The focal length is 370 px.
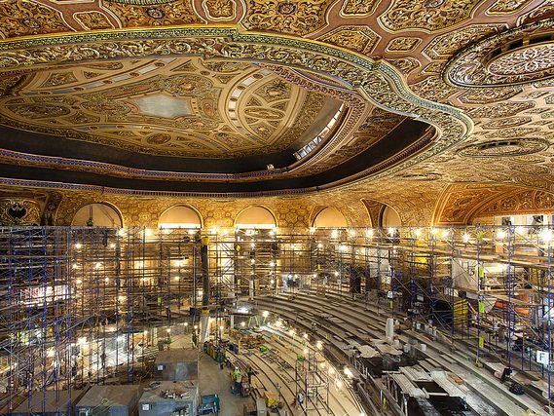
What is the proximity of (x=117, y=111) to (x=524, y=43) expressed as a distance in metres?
12.0

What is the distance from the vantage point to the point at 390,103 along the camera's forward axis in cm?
694

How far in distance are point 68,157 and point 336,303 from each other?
13614mm

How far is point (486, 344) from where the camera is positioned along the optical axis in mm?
11263

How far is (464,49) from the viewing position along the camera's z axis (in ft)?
16.3

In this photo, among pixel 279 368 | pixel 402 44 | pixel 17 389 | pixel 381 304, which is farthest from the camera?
pixel 381 304

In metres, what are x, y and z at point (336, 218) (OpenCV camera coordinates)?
(3.82, 0.69, 24.17)

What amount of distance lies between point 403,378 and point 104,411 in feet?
25.1

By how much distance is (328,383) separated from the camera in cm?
1120

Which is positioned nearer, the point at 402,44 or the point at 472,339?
the point at 402,44

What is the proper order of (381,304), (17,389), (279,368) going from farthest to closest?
(381,304), (279,368), (17,389)

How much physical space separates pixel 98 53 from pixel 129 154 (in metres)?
13.7

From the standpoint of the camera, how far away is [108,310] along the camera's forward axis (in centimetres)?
1739

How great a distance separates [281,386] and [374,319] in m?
4.66

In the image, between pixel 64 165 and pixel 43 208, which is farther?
pixel 43 208

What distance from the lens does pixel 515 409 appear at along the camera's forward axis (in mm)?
7723

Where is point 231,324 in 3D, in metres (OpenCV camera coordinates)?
(-2.27, 5.76, 18.24)

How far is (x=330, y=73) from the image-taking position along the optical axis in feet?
18.2

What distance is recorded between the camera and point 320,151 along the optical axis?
1334 centimetres

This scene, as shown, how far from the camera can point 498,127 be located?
8.60 metres

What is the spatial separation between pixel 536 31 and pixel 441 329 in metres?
10.7

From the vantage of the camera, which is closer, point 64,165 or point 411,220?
point 64,165

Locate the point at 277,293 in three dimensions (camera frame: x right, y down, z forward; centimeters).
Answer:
(4, 495, 2144)
